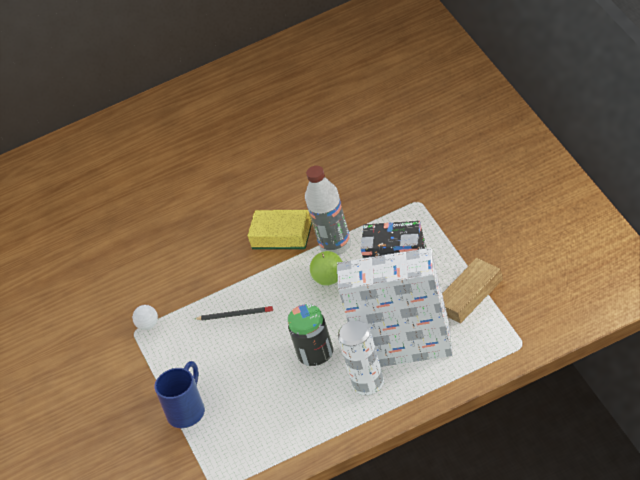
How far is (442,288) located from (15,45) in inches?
38.23

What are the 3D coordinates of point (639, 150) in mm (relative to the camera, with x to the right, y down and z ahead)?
(516, -145, 3254)

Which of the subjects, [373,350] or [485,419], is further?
[485,419]

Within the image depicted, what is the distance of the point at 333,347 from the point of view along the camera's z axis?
3.412 meters

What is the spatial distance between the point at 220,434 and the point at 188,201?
577mm

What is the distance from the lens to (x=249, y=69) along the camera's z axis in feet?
13.042

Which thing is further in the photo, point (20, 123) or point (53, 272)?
point (20, 123)

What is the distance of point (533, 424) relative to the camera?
4.166m

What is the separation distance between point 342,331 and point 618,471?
1.020 meters

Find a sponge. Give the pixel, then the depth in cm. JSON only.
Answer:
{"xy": [279, 229], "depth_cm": 358.7}

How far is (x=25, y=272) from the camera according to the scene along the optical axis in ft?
12.131

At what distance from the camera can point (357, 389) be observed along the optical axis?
331.5 centimetres

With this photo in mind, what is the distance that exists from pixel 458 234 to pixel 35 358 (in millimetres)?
774

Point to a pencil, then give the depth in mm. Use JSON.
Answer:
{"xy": [235, 313], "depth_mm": 3503}

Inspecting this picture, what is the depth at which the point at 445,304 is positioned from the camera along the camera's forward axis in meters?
3.391

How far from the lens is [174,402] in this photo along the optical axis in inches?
130.17

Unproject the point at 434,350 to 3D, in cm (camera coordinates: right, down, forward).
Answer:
(18.9, 18.3, 333.2)

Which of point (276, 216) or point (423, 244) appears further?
point (276, 216)

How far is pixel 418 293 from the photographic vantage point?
10.613 feet
